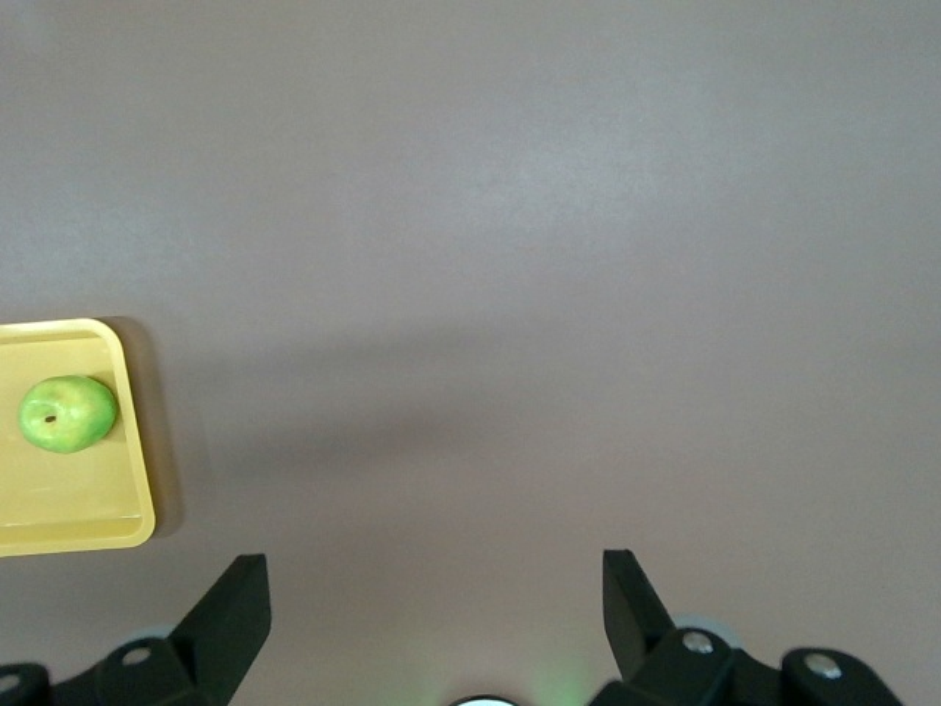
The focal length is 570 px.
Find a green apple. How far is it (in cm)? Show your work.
Location: (68, 414)
Edges: (68, 375), (68, 453)
Size in pixels = 453 - 375 = 78 px
True size ≈ 8.1 cm
Distance = focal length · true size / size in pixels = 570 · 8.1 / 78 = 59.2 cm
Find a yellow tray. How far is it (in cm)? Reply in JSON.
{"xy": [90, 515], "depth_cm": 66.4}
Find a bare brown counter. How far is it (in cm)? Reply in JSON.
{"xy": [557, 266], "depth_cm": 60.0}
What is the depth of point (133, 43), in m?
0.57
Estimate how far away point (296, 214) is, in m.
0.60
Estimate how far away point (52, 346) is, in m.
0.63
